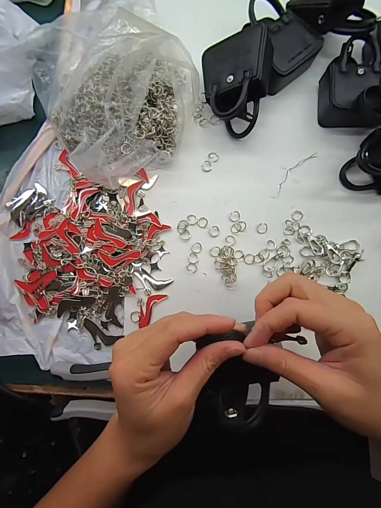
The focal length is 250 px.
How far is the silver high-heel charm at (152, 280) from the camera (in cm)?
28.9
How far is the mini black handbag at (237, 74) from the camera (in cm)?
29.3
